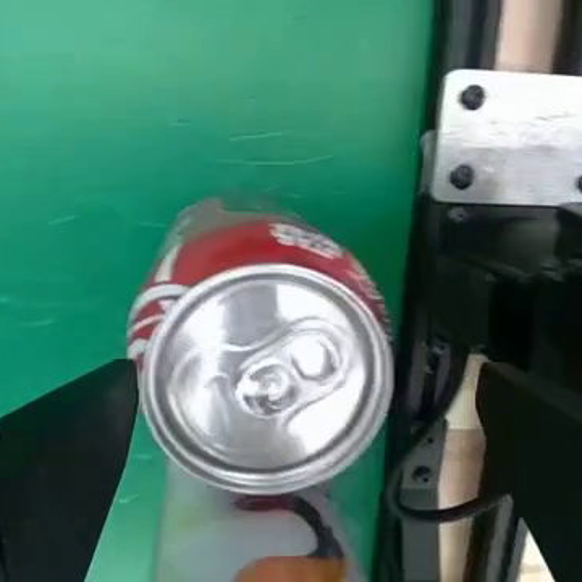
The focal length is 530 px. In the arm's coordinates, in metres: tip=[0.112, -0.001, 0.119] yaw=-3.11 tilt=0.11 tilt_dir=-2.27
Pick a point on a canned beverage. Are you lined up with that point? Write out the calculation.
Canned beverage: at (261, 353)
Spot straight below the gripper: (308, 370)
Offset right in the image ~ -0.010 m
Offset up in the image ~ 0.004 m
Image right, in the arm's axes = (cos(yaw), sin(yaw)) = (cos(-3.11), sin(-3.11)) = (-1.000, -0.032)
Image up, in the arm's axes = (-sin(yaw), cos(yaw)) = (0.032, -1.000)
Move = offset right * image right + offset up * image up = -0.010 * (-1.000, -0.032) + 0.004 * (0.032, -1.000) = (0.010, -0.004) m
Goal = tip + move = (0.112, -0.001) + (0.010, -0.004) = (0.122, -0.005) m
Distance to move = sqrt(0.010**2 + (-0.004)**2) = 0.011 m
Lined up (within 0.02 m)? 0.011 < 0.02, so yes
